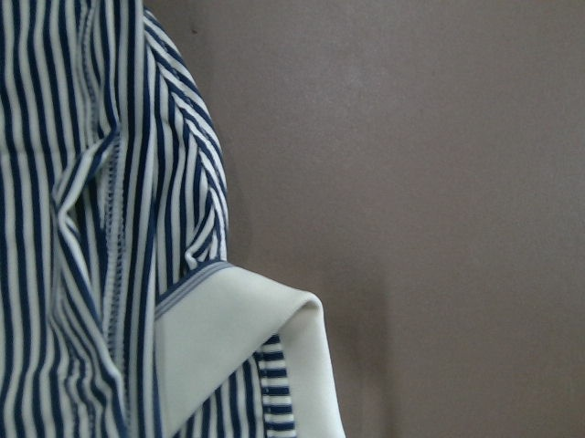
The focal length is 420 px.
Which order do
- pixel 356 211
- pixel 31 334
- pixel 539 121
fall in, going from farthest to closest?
pixel 539 121 → pixel 356 211 → pixel 31 334

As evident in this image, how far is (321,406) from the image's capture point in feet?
0.54

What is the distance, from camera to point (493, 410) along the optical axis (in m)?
0.19

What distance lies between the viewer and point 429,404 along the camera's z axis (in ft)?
0.60

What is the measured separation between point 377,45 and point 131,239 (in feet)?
0.46

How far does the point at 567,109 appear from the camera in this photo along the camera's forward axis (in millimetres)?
214

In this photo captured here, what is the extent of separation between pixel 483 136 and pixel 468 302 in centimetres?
8.0

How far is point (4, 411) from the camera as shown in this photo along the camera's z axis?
0.486 ft

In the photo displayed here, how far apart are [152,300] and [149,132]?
0.07m

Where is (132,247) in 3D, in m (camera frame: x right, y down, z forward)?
(-0.063, 0.012, 0.164)

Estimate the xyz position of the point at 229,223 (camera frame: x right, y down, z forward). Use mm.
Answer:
(-27, 2, 180)

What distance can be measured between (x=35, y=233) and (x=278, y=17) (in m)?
0.14

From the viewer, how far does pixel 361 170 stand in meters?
0.19

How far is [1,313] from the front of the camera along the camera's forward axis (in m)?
0.15

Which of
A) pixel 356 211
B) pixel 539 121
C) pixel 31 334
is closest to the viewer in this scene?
pixel 31 334

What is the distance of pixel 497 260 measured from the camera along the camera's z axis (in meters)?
0.20

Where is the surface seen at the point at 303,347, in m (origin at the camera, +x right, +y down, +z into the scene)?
(0.004, 0.050, 0.164)

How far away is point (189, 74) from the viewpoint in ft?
0.58

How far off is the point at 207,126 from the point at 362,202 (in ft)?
0.25

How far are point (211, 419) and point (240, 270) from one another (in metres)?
0.06

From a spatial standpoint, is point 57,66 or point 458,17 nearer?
point 57,66

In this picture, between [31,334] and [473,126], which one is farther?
[473,126]
